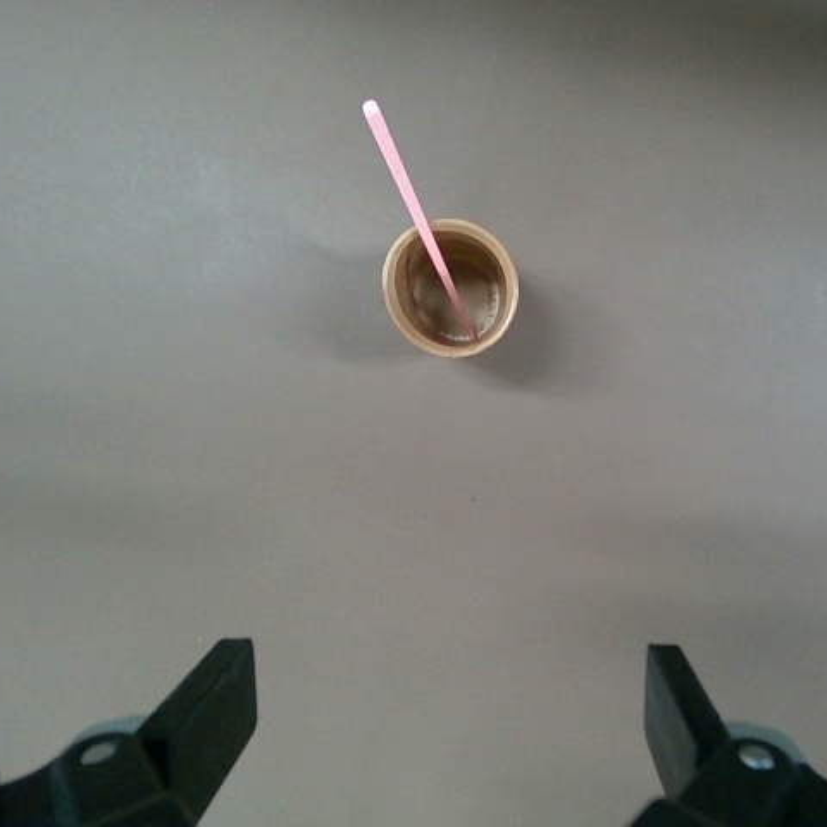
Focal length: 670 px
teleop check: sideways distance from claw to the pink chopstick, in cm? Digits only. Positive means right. -4.8
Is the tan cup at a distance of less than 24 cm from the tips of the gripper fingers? No.
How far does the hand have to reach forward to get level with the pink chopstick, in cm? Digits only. 17.0
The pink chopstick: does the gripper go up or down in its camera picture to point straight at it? up
